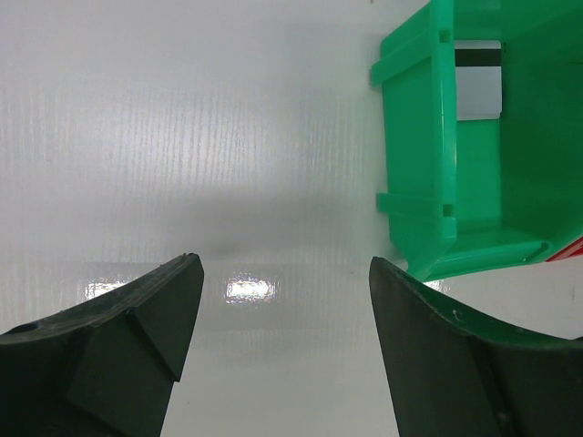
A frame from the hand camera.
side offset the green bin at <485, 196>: Right 15.2 centimeters
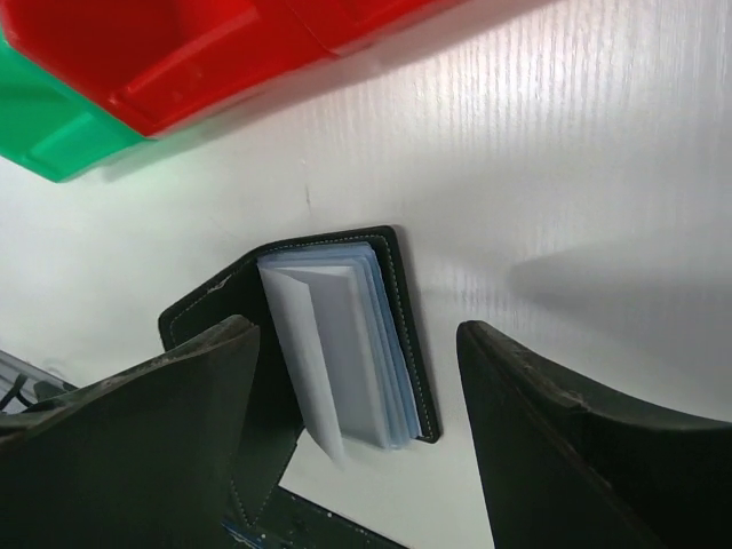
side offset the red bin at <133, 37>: Left 11.0 centimeters
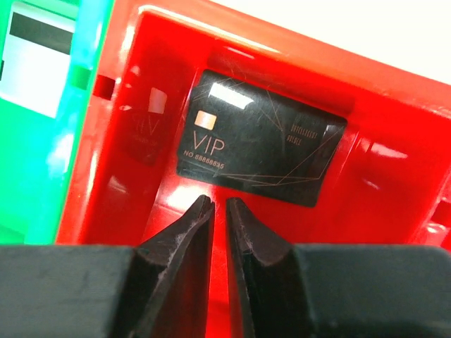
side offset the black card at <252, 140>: Right 1.8 centimeters
